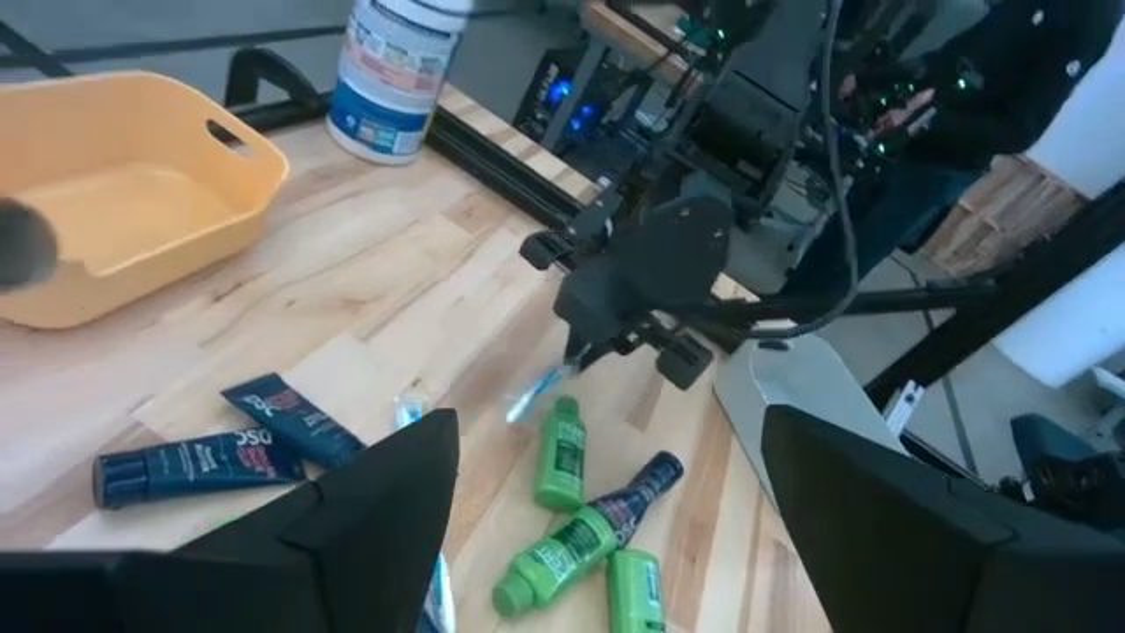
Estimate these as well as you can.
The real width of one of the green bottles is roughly 3.6 cm.
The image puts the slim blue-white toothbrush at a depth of 50.8 cm.
